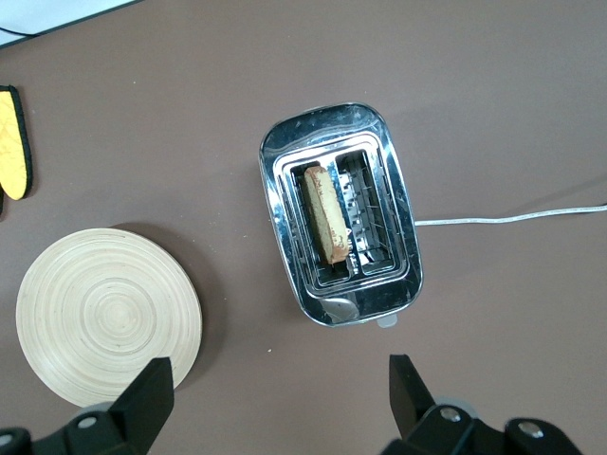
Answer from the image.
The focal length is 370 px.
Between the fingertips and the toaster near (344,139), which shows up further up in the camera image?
The toaster near (344,139) is further up in the camera image.

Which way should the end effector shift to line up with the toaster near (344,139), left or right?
Right, no doubt.

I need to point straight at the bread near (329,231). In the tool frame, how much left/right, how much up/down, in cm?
In gripper coordinates, pointing the fingers straight at the bread near (329,231) calls for a shift of 3.7 centimeters right and 3.2 centimeters up.

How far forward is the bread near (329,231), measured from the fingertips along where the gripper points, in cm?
The bread near (329,231) is 22.1 centimeters ahead.

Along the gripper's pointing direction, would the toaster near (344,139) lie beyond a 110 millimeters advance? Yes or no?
Yes.

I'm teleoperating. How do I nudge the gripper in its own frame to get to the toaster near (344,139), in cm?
It's 5.6 centimeters right, 12.9 centimeters up and 25.4 centimeters forward.

